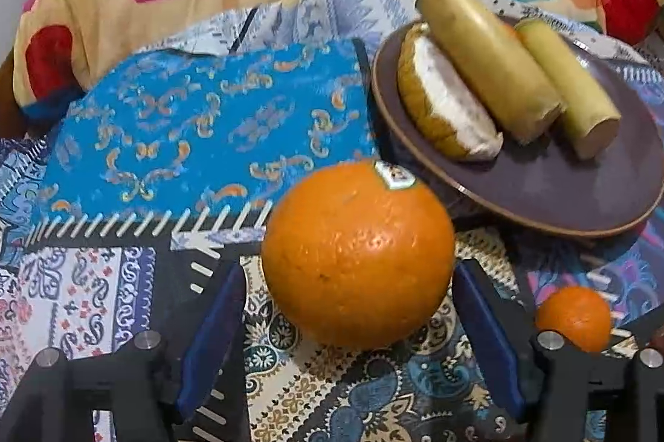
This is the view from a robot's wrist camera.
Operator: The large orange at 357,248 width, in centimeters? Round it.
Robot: The width across the large orange at 357,248 works out to 6 cm.
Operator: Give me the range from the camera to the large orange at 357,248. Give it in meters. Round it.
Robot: The large orange at 357,248 sits 0.10 m from the camera.
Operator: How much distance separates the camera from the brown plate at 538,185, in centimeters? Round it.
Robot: From the viewpoint of this photo, the brown plate at 538,185 is 17 cm away.
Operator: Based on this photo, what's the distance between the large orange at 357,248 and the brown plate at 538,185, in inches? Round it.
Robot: Taking depth into account, the large orange at 357,248 and the brown plate at 538,185 are 5 in apart.
